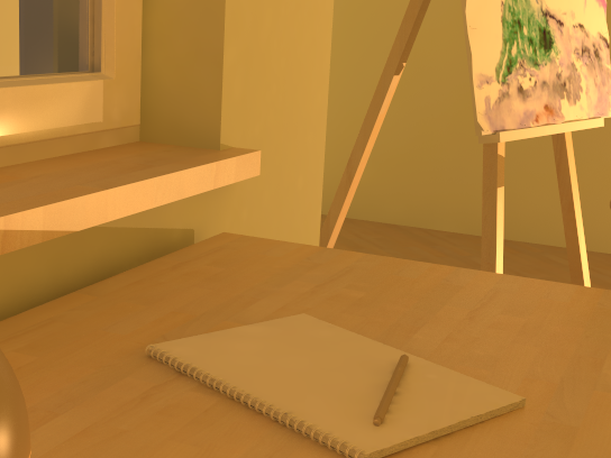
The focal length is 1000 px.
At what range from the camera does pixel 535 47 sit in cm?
315

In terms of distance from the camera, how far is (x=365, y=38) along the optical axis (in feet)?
16.5

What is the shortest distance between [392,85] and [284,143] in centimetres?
184

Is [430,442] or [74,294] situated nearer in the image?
[430,442]

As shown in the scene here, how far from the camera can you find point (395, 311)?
1.18 m

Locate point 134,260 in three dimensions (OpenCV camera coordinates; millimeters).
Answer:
(-236, 44, 1365)

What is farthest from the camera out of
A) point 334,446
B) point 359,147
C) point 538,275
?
point 538,275

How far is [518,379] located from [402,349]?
0.13 meters

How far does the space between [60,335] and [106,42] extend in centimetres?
59

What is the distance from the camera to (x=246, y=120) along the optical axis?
164cm

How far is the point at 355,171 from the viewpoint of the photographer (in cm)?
369

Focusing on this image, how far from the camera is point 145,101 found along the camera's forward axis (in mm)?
1597

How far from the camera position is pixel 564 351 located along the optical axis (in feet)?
3.50

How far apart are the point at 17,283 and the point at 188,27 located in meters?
0.58

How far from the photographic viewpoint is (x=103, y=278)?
4.26ft

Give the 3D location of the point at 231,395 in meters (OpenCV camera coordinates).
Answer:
(-0.07, 0.15, 0.90)

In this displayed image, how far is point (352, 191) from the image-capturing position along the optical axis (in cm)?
374

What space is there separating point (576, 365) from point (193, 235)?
0.68 metres

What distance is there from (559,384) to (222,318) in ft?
1.22

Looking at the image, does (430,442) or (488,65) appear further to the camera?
(488,65)

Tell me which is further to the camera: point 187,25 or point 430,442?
point 187,25

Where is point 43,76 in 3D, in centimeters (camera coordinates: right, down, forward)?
(-36, -21, 135)

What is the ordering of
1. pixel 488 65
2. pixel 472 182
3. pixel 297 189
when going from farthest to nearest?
pixel 472 182 > pixel 488 65 > pixel 297 189
